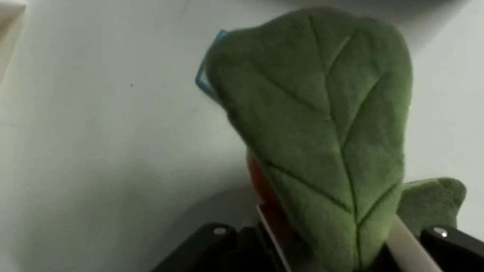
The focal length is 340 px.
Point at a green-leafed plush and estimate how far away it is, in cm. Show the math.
Pixel: (333, 109)
Opposite edges: (262, 169), (412, 79)
Span in the image = √((412 − 262)² + (169 − 79)²) = 175 px
True span ≈ 4.8 cm
Distance from the camera = focal length × true span / span in the image = 340 × 4.8 / 175 = 9.3 cm
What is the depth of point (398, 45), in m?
0.094
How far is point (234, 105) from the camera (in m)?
0.094
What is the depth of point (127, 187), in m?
0.217
